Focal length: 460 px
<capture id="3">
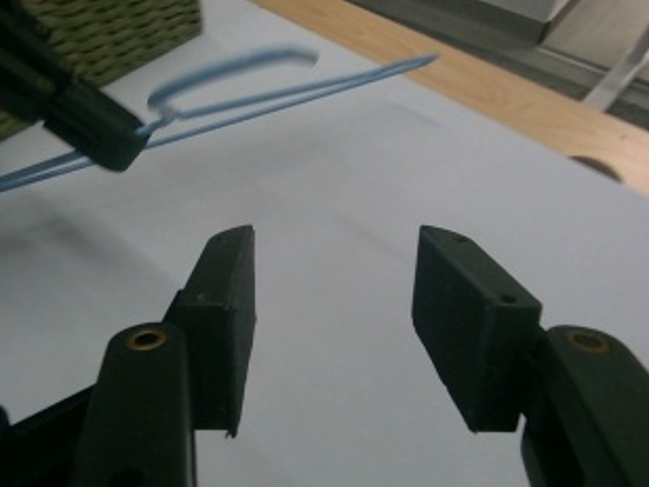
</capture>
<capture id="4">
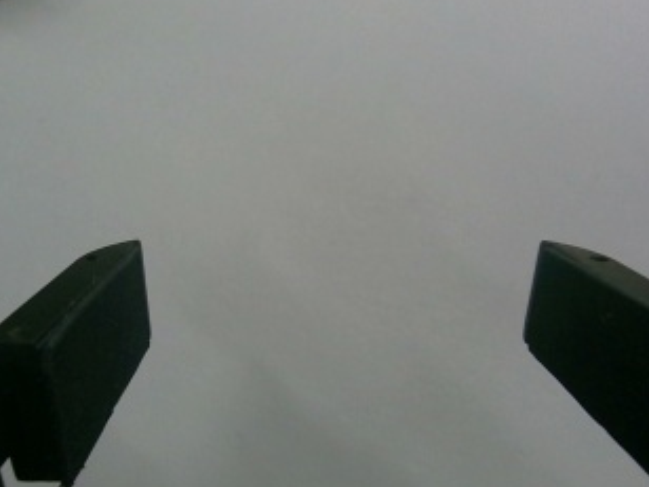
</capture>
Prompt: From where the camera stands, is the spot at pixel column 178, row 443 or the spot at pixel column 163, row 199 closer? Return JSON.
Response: {"answer": "spot at pixel column 178, row 443"}

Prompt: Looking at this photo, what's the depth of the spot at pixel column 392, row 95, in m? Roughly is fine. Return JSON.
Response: {"answer_m": 0.29}

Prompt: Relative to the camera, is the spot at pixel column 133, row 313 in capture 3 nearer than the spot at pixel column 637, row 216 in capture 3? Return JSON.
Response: {"answer": true}

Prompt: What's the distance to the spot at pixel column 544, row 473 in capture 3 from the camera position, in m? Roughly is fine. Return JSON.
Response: {"answer_m": 0.07}

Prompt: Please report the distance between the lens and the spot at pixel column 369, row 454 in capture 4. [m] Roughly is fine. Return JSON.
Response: {"answer_m": 0.18}

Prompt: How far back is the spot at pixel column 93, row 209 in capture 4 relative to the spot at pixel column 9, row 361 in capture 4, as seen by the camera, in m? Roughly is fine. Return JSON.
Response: {"answer_m": 0.18}

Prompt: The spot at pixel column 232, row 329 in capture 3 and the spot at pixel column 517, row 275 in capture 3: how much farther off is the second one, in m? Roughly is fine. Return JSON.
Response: {"answer_m": 0.22}

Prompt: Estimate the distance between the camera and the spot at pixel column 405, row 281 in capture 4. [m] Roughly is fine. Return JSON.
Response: {"answer_m": 0.22}

